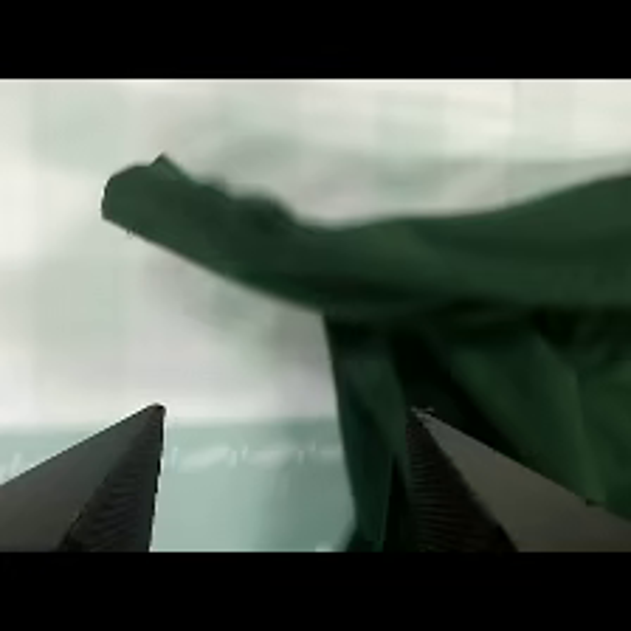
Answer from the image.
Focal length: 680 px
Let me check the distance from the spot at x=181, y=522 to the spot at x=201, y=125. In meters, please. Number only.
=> 0.186
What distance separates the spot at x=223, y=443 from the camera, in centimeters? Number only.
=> 32.5
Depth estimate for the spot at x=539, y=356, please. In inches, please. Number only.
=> 14.4
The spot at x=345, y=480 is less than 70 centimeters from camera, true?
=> yep
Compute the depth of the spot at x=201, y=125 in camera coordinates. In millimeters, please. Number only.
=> 303
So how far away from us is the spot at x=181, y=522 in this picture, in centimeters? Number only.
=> 32.4
